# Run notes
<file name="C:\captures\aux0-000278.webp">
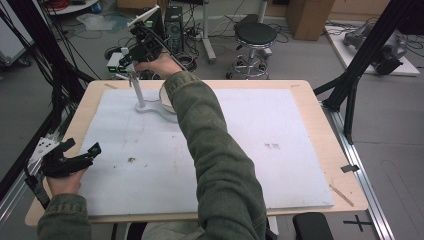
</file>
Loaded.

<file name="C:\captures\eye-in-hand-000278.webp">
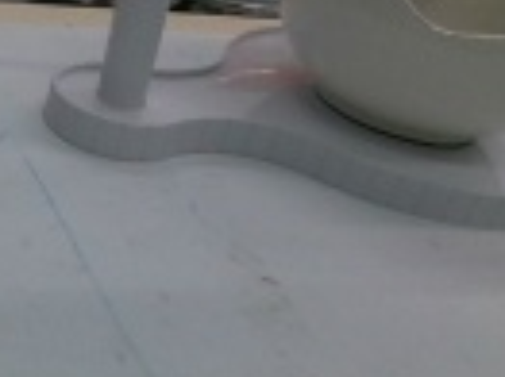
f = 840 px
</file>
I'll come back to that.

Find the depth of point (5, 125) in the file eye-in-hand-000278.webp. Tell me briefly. That's 32.8 centimetres.
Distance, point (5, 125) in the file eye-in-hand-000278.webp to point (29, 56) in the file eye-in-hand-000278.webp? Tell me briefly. It comes to 7.5 centimetres.
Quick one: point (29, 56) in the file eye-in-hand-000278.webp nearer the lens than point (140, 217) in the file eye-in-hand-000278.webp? no
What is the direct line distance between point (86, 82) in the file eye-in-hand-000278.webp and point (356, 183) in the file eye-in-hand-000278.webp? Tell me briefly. My estimate is 11.7 centimetres.
